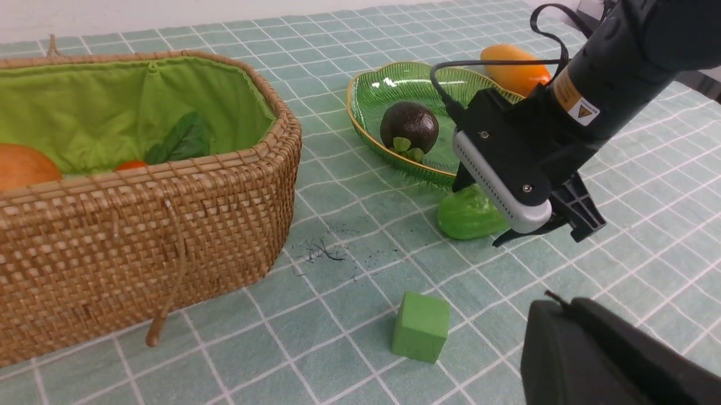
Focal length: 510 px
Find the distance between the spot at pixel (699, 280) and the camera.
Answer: 0.519 meters
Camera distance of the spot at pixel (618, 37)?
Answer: 0.311 meters
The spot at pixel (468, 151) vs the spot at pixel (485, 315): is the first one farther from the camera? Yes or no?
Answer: no
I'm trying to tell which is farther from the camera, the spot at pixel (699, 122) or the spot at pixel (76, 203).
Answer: the spot at pixel (699, 122)
